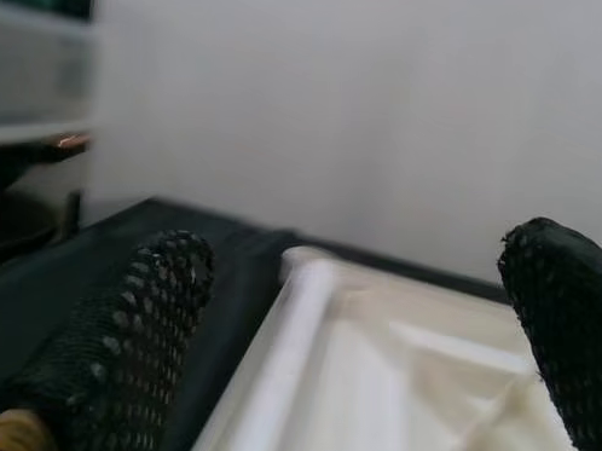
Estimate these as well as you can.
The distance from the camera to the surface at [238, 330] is 398 millimetres.
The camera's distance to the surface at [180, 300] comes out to 84 millimetres.
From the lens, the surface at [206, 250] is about 99 millimetres away.
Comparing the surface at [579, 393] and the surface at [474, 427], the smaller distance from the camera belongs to the surface at [579, 393].
